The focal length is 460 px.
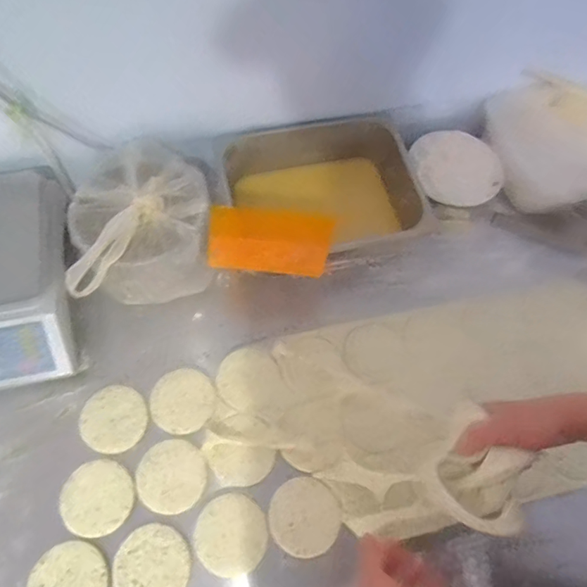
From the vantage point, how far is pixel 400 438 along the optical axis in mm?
673

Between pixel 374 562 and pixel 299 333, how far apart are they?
0.338 metres

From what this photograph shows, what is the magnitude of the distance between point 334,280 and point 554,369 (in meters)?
0.384

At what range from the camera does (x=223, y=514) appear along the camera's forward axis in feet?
2.064

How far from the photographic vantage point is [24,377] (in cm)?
67.3

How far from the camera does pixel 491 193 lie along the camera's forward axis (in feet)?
2.796

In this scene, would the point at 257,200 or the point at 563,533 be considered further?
the point at 257,200

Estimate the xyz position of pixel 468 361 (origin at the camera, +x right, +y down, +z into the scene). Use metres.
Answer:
(0.282, 0.109, 0.744)

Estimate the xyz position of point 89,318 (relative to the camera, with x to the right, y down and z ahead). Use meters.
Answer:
(-0.350, 0.043, 0.791)

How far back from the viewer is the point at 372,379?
2.328ft

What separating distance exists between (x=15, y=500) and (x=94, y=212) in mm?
419

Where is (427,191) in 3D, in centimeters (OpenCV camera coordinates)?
(24.1, -18.3, 82.9)

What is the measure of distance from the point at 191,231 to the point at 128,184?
11.8 centimetres

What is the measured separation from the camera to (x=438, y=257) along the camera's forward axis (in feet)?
2.699

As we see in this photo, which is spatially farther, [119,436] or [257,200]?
[257,200]

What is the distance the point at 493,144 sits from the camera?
894 mm

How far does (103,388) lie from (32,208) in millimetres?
290

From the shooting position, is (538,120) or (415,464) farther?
(538,120)

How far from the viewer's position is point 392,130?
812 millimetres

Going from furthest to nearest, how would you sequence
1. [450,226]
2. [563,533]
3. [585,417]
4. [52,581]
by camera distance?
[450,226] → [563,533] → [52,581] → [585,417]

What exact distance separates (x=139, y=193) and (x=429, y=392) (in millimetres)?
536

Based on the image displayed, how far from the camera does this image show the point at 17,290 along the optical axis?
0.668m

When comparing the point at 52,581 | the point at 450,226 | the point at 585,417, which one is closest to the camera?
the point at 585,417
